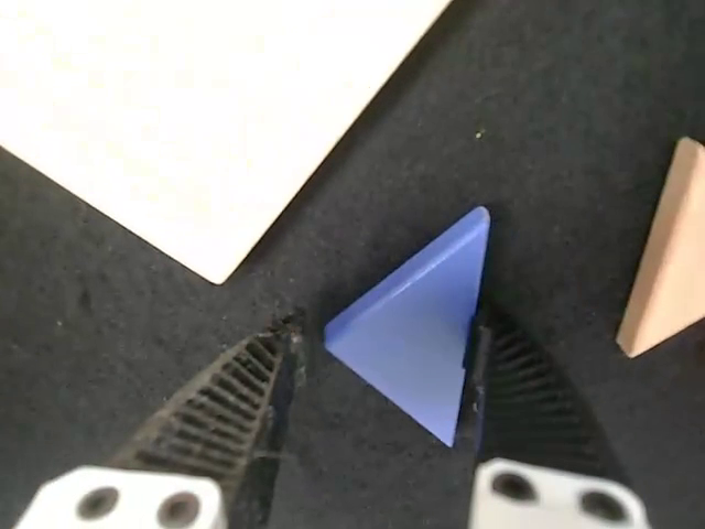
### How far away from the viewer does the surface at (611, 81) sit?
92 millimetres

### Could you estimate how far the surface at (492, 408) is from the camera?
93 millimetres

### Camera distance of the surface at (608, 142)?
98 millimetres

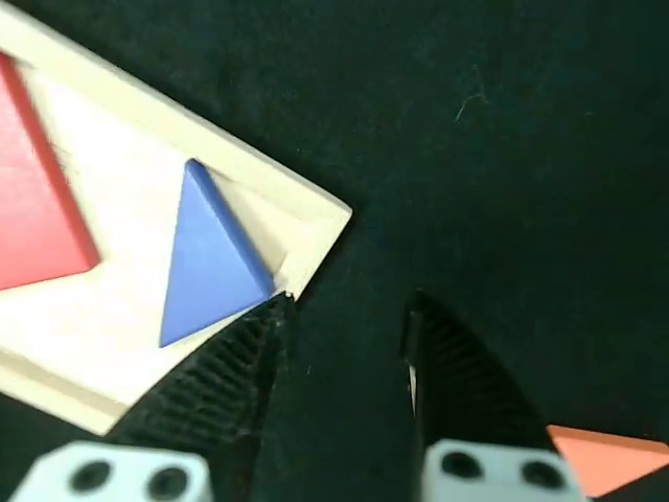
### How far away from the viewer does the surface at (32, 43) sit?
125 millimetres

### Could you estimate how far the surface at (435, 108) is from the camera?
137 millimetres

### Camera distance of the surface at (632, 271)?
156 millimetres

